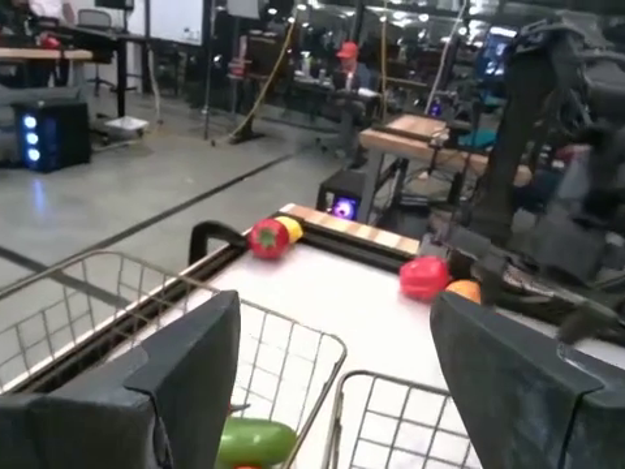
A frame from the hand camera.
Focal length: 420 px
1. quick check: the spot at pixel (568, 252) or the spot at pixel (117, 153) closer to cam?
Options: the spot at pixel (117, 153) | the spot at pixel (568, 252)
the spot at pixel (568, 252)
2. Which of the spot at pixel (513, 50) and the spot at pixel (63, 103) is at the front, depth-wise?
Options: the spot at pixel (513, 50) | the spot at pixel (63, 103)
the spot at pixel (513, 50)
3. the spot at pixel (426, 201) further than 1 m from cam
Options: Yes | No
Yes
